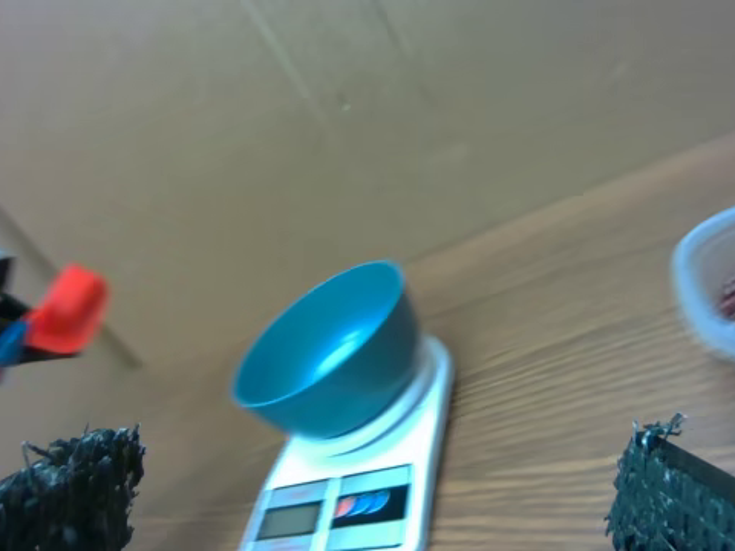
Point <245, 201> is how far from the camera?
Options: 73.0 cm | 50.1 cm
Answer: 73.0 cm
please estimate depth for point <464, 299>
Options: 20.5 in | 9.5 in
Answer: 20.5 in
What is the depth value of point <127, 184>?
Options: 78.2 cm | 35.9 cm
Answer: 78.2 cm
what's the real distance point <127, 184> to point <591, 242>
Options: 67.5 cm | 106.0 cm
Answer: 67.5 cm
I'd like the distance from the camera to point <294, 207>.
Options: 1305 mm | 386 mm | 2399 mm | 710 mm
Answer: 710 mm
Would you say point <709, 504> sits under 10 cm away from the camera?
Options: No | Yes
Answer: Yes
